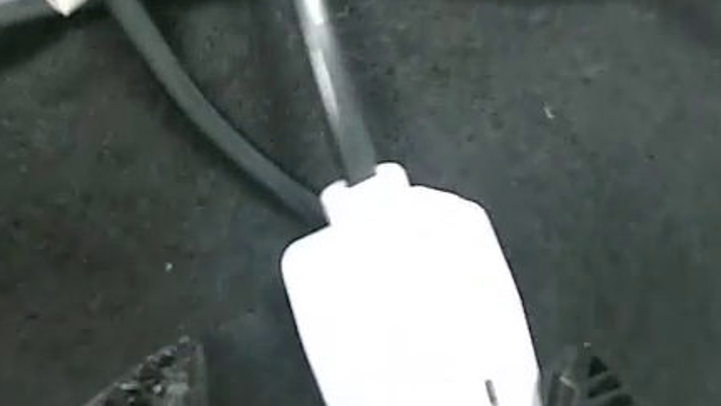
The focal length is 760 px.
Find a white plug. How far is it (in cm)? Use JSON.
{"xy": [408, 309], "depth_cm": 10.6}
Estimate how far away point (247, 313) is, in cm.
12.8
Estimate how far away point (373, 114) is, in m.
0.128
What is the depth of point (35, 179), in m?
0.121
